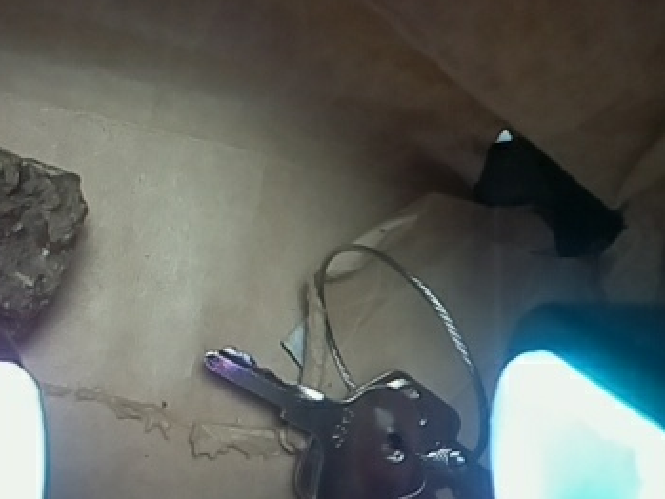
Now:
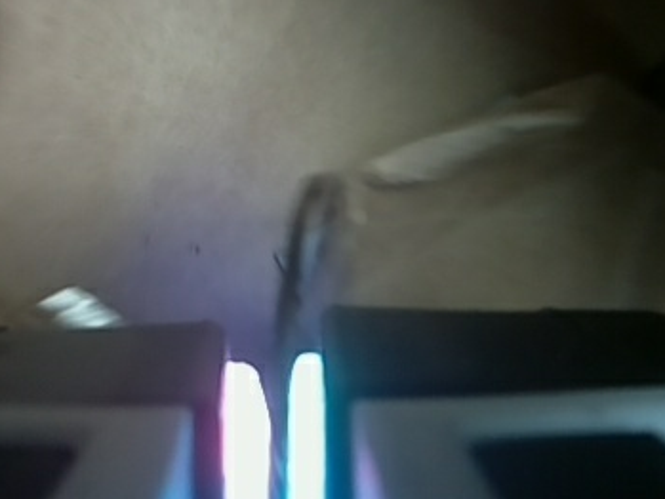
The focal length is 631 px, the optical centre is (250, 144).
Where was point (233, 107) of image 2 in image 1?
[238, 257]
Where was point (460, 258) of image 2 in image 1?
[393, 322]
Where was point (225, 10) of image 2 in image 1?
[222, 202]
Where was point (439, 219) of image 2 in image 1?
[374, 301]
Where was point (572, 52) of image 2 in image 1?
[427, 184]
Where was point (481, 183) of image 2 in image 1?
[393, 274]
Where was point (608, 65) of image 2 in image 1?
[450, 187]
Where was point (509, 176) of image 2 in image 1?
[409, 265]
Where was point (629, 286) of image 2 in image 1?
[504, 319]
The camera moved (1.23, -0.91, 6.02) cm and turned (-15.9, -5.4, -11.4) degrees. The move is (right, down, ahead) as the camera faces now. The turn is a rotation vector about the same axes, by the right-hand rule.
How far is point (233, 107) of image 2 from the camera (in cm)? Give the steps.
Match in image 1: (238, 257)
Lens distortion: small
With the camera's turn undone = (238, 257) rotated by (15.9, 5.4, 11.4) degrees = (293, 83)
Disparity in x = 293 − 233 = 60 px
Pixels from centre = 293 − 250 = 43 px
Depth = (focal length × move right − pixels from centre × move ahead) / disparity = (631 × 1.23 − 43 × 6.02) / 60 = (776.13 − 258.86) / 60 = 517.27 / 60 = 8.6 cm
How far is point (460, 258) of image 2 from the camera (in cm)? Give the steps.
Match in image 1: (393, 322)
Lens distortion: small
With the camera's turn undone = (393, 322) rotated by (15.9, 5.4, 11.4) degrees = (429, 175)
Disparity in y = 175 − 258 = -83 px
Pixels from centre = 175 − 144 = 31 px
Depth = (focal length × move down − pixels from centre × move ahead) / disparity = (631 × (-0.91) − 31 × 6.02) / (-83) = (-574.21 − 186.62) / (-83) = -760.83 / (-83) = 9.2 cm
